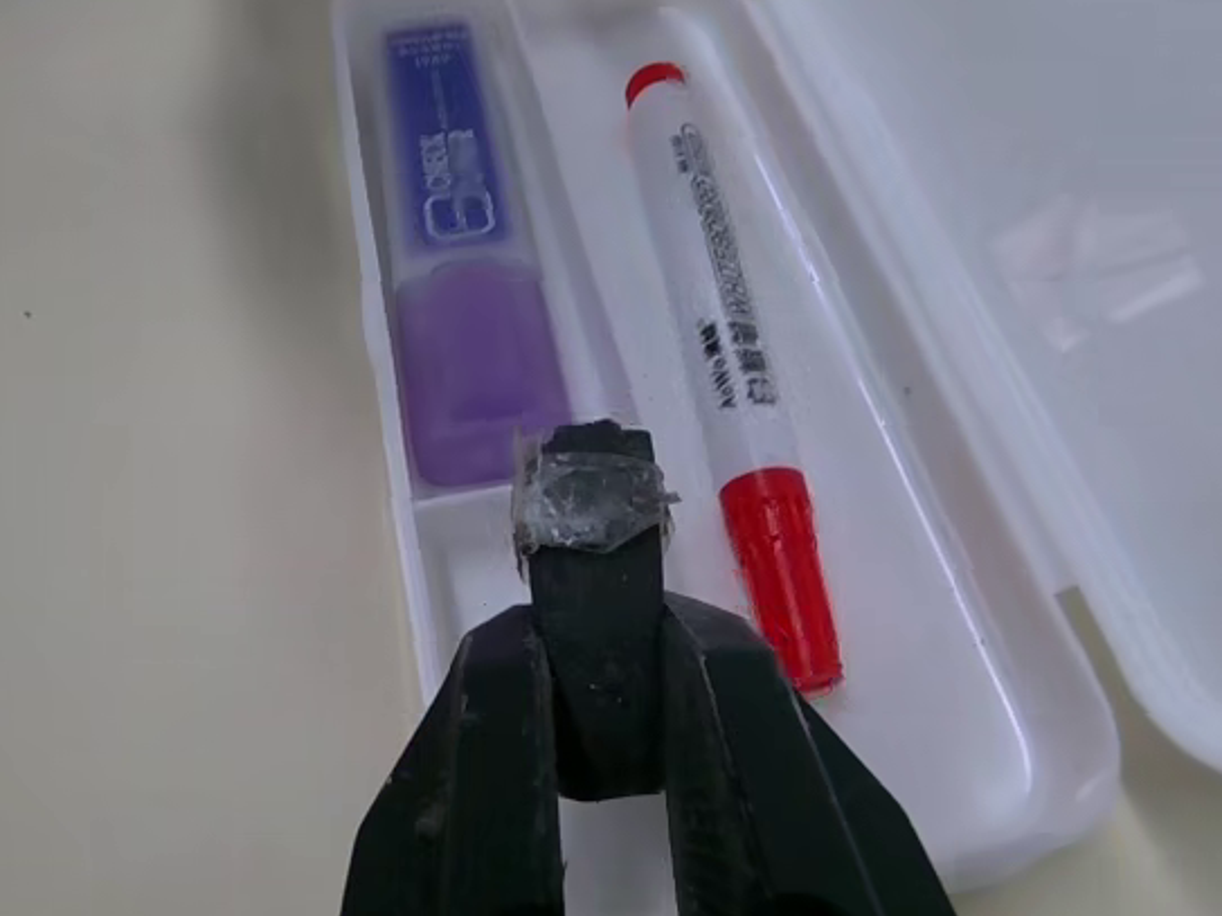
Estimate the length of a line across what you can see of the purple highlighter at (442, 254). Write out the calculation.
Physical size ≈ 2.7 cm
Endpoints: (392, 264), (530, 239)
Apparent size = sqrt((530 - 392)^2 + (264 - 239)^2) = 140 px
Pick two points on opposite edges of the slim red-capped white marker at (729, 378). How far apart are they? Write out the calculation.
Physical size ≈ 1.5 cm
Endpoints: (691, 388), (774, 367)
Apparent size = sqrt((774 - 691)^2 + (388 - 367)^2) = 86 px
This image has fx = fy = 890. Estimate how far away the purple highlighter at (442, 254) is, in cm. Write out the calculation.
Distance from the camera = focal length * physical size / apparent size = 890 * 2.7 / 140 = 17.2 cm
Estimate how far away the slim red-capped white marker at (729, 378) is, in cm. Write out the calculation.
Distance from the camera = focal length * physical size / apparent size = 890 * 1.5 / 86 = 15.5 cm
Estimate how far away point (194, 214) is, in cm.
19.4
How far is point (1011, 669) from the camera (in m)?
0.143
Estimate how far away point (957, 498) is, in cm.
15.3
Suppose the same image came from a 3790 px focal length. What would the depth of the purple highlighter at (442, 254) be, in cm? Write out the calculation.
Distance from the camera = focal length * physical size / apparent size = 3790 * 2.7 / 140 = 73.1 cm
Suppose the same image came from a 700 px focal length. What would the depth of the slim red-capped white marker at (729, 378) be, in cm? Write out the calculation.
Distance from the camera = focal length * physical size / apparent size = 700 * 1.5 / 86 = 12.2 cm
